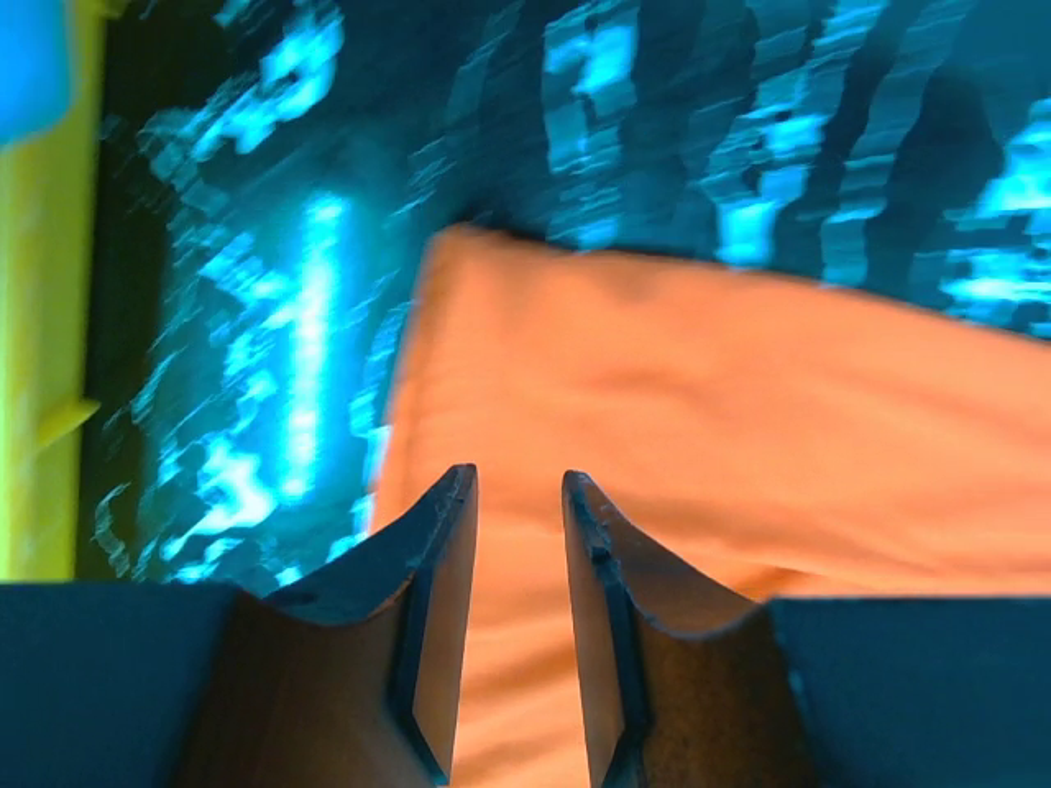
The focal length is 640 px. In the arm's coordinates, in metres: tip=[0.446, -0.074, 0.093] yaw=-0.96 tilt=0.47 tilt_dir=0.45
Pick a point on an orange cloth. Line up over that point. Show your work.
Orange cloth: at (812, 439)
Going straight down, the gripper lands at: (503, 360)
Gap right in the image ≈ 0.121 m
Gap up in the image ≈ -0.033 m
Image right, in the arm's axes = (cos(yaw), sin(yaw)) = (cos(-0.96), sin(-0.96)) = (0.574, -0.819)
Image up, in the arm's axes = (-sin(yaw), cos(yaw)) = (0.819, 0.574)
Move = gap right × image right + gap up × image up = 0.121 × (0.574, -0.819) + (-0.033) × (0.819, 0.574) = (0.042, -0.118) m
Goal = tip + move = (0.446, -0.074) + (0.042, -0.118) = (0.488, -0.192) m
Length of the move = √(0.042² + (-0.118)²) = 0.125 m
Already lined up (within 0.02 m)? 0.125 ≥ 0.02, so no
